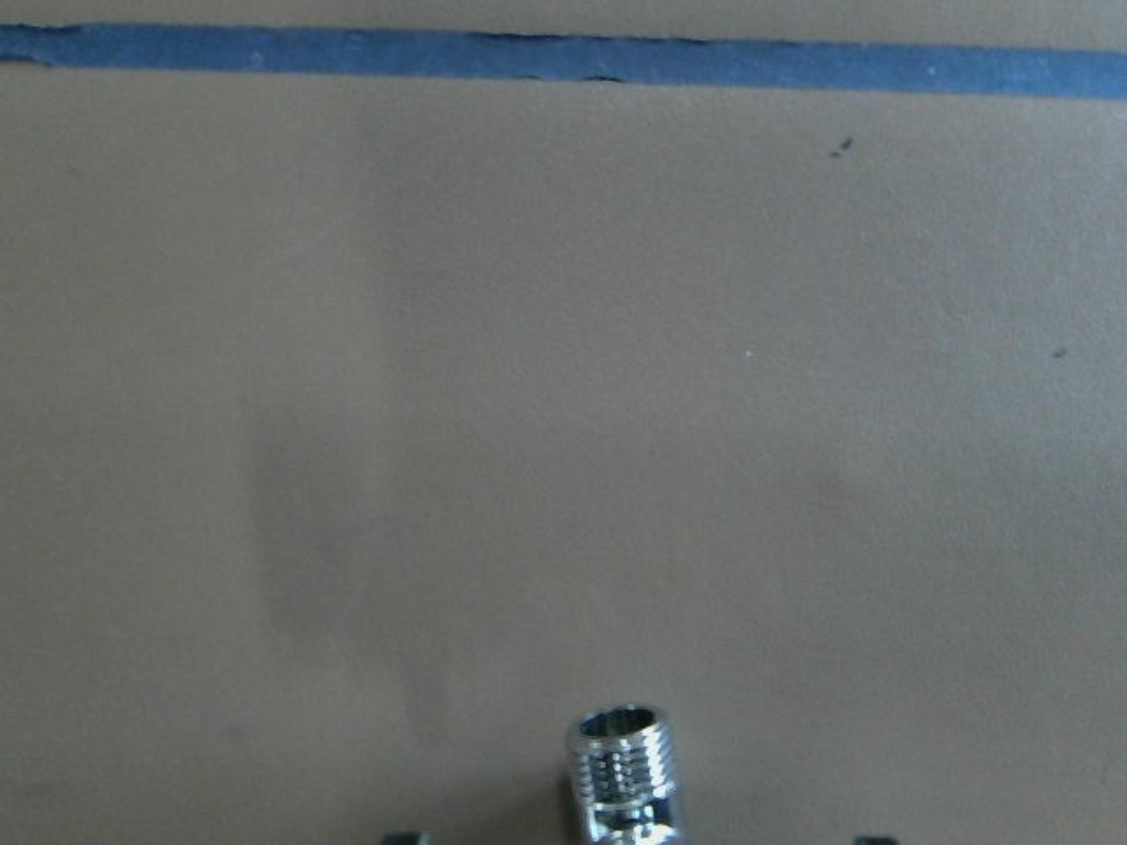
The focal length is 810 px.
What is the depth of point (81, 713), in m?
0.18
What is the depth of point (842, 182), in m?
0.17
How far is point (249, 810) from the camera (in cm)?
18.4
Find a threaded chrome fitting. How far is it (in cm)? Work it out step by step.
Location: (624, 775)
Edges: (572, 784), (675, 770)
Apparent span = √((675 - 572)² + (784 - 770)²) = 104 px
True span ≈ 1.9 cm
Depth = focal length · true span / apparent span = 810 · 1.9 / 104 = 14.8 cm
